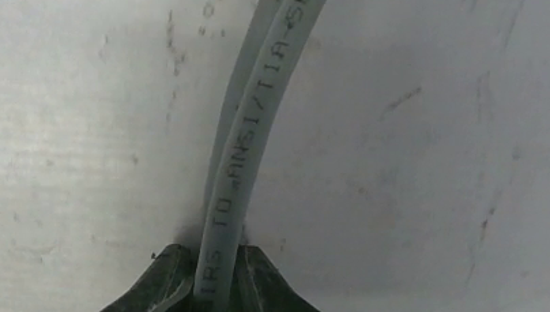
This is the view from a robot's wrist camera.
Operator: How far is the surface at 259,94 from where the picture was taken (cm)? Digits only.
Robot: 9.2
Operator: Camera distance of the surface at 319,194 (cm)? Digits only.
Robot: 14.4
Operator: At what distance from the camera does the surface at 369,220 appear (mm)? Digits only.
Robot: 149
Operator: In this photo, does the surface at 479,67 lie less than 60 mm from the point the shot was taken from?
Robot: No
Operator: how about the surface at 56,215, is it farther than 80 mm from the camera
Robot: Yes
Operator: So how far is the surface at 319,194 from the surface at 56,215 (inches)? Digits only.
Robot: 2.5
